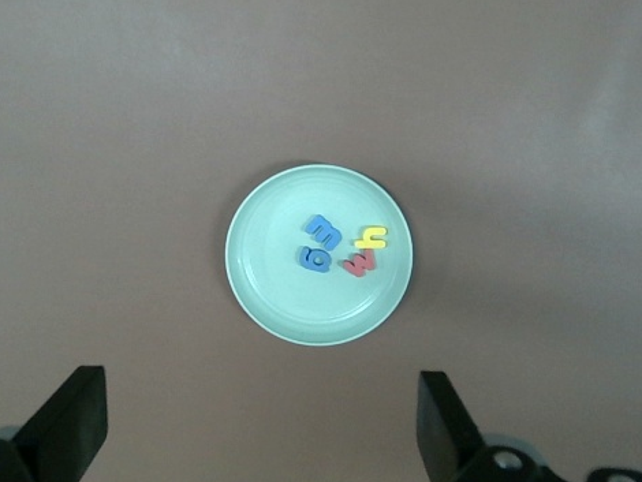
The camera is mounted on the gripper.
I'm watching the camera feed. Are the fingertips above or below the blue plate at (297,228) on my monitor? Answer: below
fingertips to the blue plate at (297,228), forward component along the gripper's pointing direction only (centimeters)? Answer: 42
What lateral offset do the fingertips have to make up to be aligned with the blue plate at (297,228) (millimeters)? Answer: right: 10
